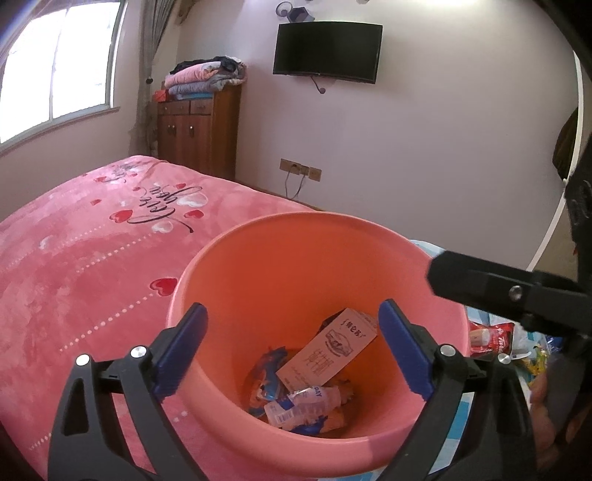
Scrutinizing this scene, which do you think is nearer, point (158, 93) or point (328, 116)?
point (328, 116)

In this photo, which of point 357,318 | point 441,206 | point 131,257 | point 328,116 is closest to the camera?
point 357,318

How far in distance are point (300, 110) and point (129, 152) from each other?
184.4 cm

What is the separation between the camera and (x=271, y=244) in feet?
0.75

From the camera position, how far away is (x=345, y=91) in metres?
1.19

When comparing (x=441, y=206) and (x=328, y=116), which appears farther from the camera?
(x=328, y=116)

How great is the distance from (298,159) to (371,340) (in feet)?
5.11

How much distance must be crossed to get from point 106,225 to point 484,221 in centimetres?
189.9

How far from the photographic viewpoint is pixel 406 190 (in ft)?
4.29

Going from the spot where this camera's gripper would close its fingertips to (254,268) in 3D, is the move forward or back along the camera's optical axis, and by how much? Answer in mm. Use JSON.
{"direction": "forward", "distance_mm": 92}

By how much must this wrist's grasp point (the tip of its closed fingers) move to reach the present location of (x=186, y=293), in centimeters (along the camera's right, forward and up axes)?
(-6.8, 0.1, 0.2)

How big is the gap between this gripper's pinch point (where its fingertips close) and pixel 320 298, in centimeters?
14.1

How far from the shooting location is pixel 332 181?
155.3 cm

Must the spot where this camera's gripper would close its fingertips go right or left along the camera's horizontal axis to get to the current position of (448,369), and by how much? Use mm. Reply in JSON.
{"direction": "right", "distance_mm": 53}

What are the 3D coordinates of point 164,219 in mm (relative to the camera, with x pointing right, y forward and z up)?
(-372, 584, 63)

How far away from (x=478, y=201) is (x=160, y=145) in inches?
108.55

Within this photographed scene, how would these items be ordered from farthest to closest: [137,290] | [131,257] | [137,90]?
1. [137,90]
2. [131,257]
3. [137,290]

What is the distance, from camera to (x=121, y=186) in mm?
765

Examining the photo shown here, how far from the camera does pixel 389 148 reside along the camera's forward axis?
4.071ft

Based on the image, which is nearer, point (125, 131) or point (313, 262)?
point (313, 262)

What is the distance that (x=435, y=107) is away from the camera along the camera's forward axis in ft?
3.15

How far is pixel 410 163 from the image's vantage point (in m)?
1.22

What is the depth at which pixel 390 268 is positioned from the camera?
217mm

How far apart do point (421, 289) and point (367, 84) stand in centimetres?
141.0

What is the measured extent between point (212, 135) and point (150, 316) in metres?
1.58

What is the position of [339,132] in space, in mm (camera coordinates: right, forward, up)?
(309, 1359, 719)

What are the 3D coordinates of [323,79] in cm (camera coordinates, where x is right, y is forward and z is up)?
(20.2, 121.8, 107.5)
